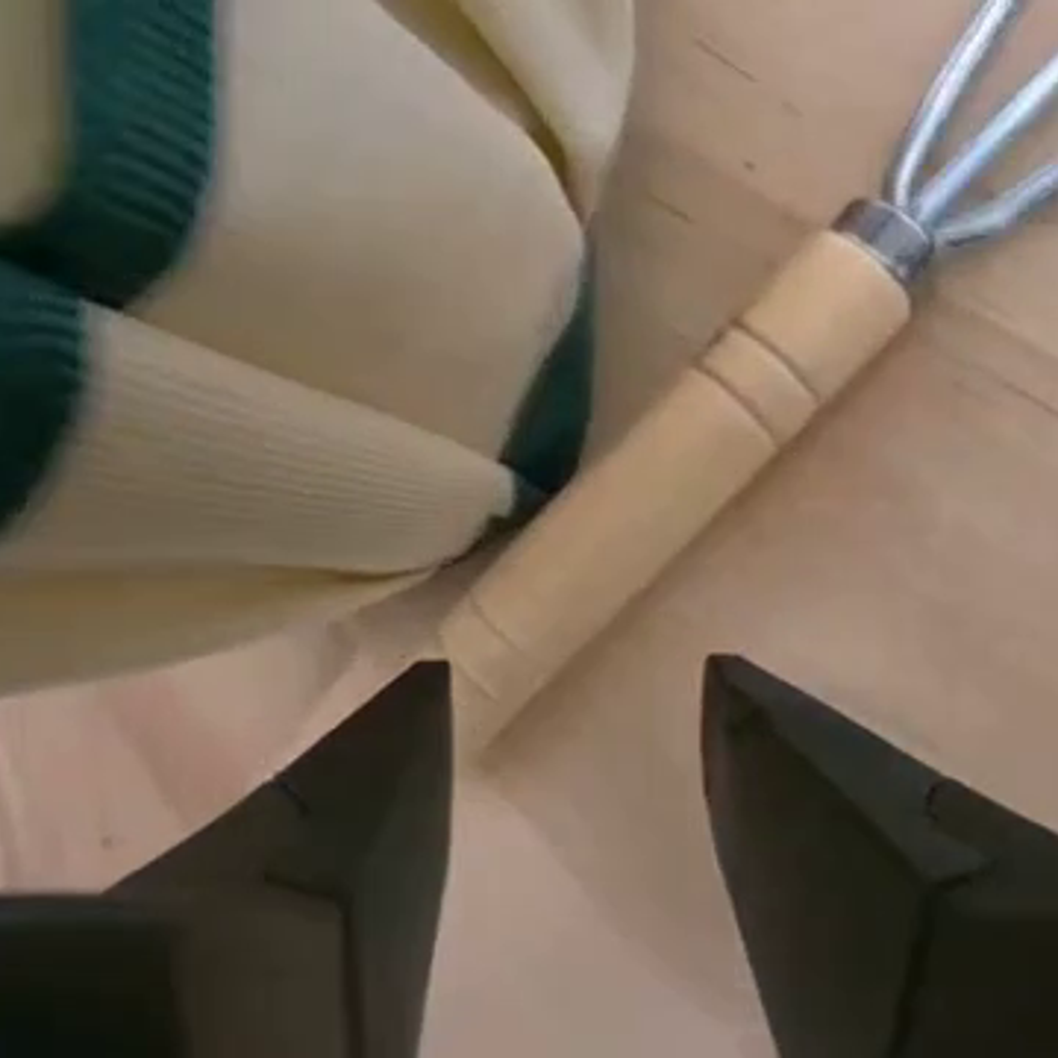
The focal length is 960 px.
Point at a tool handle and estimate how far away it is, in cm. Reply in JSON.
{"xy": [639, 504], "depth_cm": 12.2}
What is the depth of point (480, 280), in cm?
9.8
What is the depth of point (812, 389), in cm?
11.9
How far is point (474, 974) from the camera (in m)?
0.14
